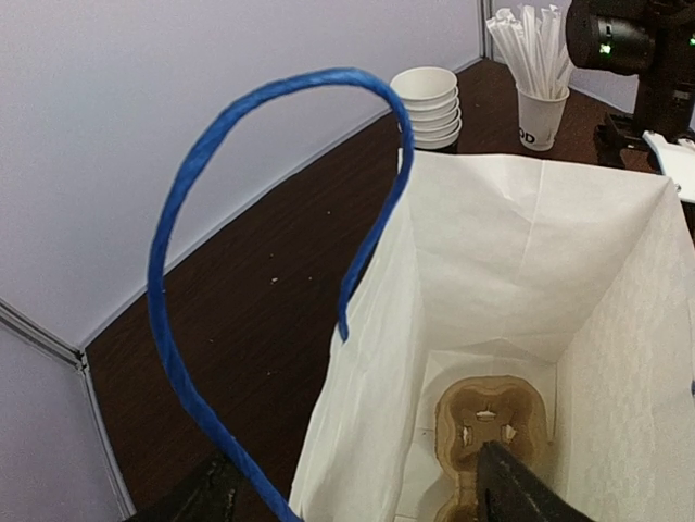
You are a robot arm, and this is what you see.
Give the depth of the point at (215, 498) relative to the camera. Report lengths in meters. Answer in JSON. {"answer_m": 0.072}
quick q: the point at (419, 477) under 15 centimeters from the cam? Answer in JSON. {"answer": false}
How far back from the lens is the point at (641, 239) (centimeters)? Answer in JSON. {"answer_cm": 17.8}
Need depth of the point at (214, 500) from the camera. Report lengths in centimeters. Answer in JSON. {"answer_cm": 7.1}
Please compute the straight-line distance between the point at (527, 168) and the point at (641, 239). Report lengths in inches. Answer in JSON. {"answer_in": 3.7}
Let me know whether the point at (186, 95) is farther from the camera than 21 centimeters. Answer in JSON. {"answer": true}
